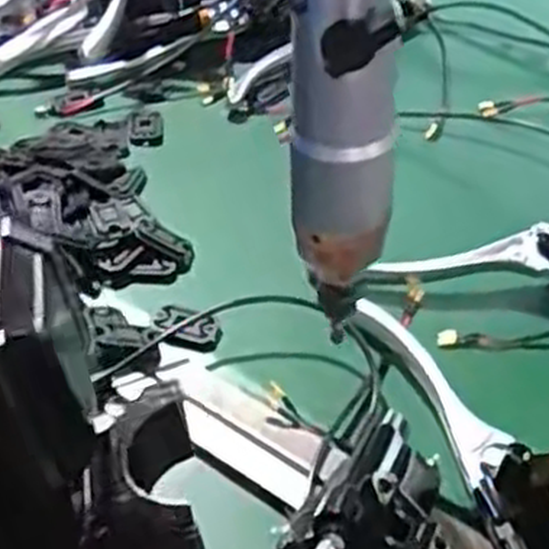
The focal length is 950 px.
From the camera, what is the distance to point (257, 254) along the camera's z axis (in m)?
0.560

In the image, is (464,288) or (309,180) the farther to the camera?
(464,288)

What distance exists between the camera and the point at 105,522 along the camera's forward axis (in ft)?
0.540

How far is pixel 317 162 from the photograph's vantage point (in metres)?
0.371

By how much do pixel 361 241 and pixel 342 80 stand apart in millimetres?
74

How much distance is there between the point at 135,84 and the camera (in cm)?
68.9

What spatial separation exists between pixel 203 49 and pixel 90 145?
0.452 ft

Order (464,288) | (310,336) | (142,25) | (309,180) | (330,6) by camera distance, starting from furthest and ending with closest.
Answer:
(142,25)
(464,288)
(310,336)
(309,180)
(330,6)

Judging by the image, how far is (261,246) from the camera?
1.853 feet

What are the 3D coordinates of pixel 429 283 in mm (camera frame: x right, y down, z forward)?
(90, 5, 556)

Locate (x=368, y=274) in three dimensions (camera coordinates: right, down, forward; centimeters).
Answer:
(5.4, 0.0, 55.1)

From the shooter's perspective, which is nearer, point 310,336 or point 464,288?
point 310,336

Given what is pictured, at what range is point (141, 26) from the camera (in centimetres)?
68.8

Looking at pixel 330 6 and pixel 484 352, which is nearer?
pixel 330 6

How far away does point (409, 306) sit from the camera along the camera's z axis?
55.7 cm

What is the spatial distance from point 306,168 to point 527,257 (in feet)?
0.737

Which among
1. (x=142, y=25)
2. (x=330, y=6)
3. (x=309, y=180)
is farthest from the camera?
(x=142, y=25)

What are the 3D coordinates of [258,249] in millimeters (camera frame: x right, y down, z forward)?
(-10, -15, 564)

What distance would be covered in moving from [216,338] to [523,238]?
0.612ft

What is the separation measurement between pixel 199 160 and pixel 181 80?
9.6 centimetres

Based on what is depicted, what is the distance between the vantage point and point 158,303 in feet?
1.735

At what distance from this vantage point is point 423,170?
68.3 cm

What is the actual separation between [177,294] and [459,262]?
0.163 m
